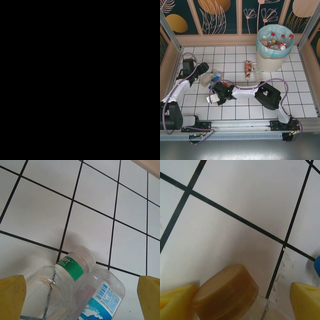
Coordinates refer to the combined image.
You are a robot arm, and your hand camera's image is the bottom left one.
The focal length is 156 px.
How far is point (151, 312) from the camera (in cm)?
7.8
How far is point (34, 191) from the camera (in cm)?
26.2
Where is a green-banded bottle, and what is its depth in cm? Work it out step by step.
Location: (72, 268)
Edges: (36, 271), (73, 292)
Apparent size = sqrt((73 - 36)**2 + (292 - 271)**2) = 43 px
Physical size ~ 5.5 cm
Distance = focal length * physical size / apparent size = 156 * 5.5 / 43 = 20.0 cm
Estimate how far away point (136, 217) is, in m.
0.366
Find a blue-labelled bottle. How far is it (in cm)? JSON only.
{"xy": [101, 298], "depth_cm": 20.2}
